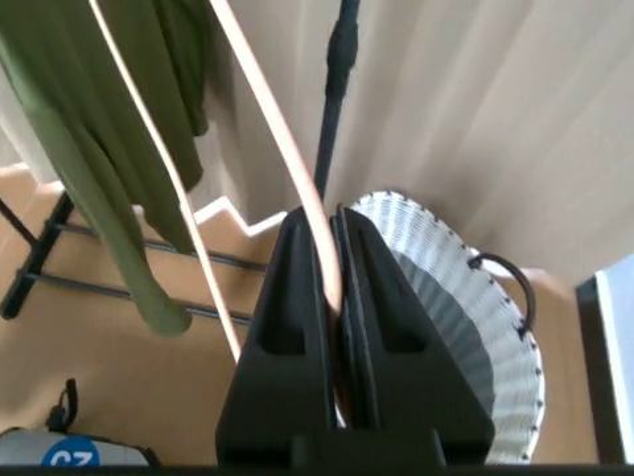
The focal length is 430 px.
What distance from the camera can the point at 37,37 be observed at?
1.351ft

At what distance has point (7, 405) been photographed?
0.951m

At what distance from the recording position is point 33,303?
105.9 centimetres

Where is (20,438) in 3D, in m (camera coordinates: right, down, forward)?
(-0.515, 0.348, 0.712)

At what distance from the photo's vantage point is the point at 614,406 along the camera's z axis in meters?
1.048

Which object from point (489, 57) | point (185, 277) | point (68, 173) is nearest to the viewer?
point (68, 173)

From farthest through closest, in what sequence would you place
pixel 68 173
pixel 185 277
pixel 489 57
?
pixel 185 277 > pixel 489 57 > pixel 68 173

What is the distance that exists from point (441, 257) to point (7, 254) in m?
1.104

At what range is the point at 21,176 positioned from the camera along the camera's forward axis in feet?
3.957

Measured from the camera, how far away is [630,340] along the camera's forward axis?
3.406 feet

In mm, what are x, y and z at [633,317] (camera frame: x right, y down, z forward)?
(738, 187, 1036)

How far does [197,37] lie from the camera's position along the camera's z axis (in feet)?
2.362

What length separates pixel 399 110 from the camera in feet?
2.985

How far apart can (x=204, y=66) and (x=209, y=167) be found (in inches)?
14.63

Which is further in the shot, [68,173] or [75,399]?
[75,399]

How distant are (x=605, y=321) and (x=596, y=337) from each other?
0.053 m

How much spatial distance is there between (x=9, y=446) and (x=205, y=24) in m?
0.787

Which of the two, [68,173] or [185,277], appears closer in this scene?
[68,173]

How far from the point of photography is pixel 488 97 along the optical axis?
0.868 metres

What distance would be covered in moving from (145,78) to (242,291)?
0.674m

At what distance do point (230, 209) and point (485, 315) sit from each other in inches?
29.86

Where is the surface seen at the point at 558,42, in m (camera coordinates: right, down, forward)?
(0.411, -0.333, 0.751)

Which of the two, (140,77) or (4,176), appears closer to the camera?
(140,77)
